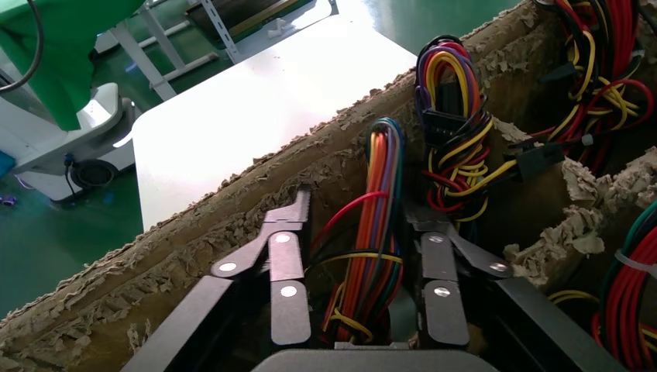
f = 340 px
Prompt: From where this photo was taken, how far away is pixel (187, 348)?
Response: 7.5 cm.

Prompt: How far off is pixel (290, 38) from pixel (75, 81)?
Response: 91.2 cm.

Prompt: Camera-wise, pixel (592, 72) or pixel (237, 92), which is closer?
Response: Pixel (592, 72).

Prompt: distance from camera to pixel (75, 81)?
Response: 121.4 cm.

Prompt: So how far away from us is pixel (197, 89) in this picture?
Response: 81.0 cm.

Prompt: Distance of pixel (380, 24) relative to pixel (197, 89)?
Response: 157.5 cm.

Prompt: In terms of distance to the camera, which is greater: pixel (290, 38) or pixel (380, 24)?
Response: Pixel (380, 24).

